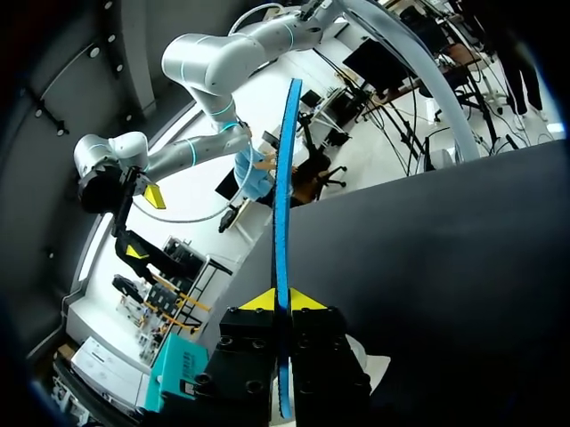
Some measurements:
Of pixel (157, 346) and pixel (291, 257), the one in front from the camera's view is pixel (291, 257).
From the camera, pixel (317, 145) is more distant than pixel (416, 334) by 3.60 m.
The estimated depth of pixel (346, 95) from the camera is 3.39 m.
